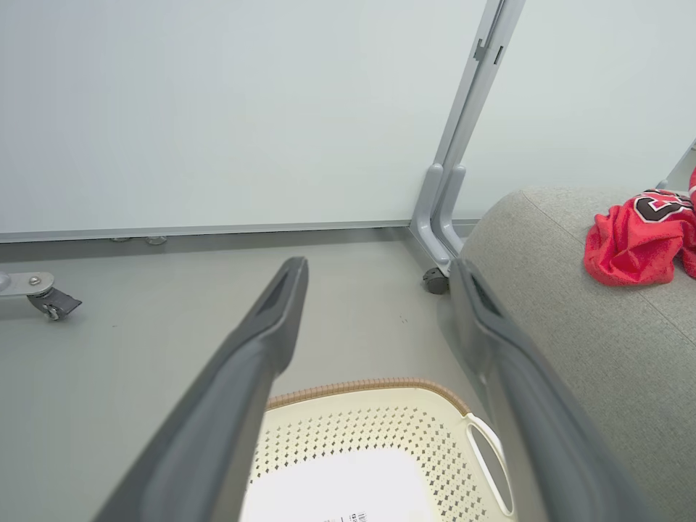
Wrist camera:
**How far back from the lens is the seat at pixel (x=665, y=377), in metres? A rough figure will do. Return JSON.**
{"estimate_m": 0.34}

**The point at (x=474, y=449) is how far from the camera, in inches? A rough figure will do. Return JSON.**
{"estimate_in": 16}

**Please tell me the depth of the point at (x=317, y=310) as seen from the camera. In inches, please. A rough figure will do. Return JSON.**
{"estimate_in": 28}

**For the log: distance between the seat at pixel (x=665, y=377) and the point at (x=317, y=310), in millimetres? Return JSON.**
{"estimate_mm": 530}

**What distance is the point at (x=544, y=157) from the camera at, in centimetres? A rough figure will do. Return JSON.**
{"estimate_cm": 90}

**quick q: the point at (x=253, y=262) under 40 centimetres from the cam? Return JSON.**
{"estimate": false}

